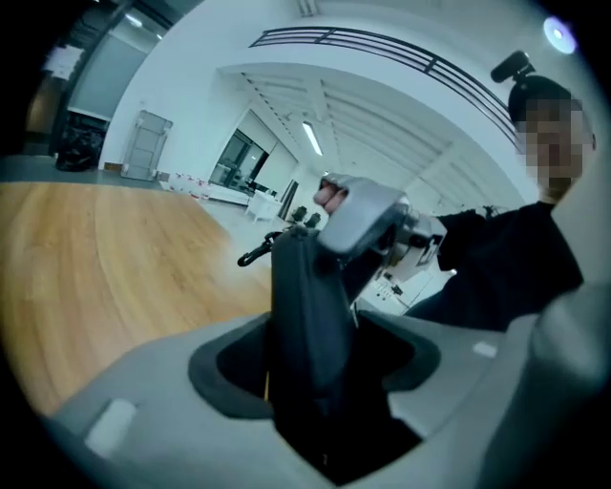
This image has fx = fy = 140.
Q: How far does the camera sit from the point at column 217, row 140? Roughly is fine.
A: Approximately 2.29 meters.
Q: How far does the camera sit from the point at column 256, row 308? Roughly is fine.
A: Approximately 0.37 meters.
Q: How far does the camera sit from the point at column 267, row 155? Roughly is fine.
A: Approximately 4.13 meters.
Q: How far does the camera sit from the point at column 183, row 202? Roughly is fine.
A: Approximately 0.56 meters.
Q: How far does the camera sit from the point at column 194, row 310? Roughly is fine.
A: Approximately 0.25 meters.
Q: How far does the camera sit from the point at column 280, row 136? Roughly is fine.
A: Approximately 3.68 meters.
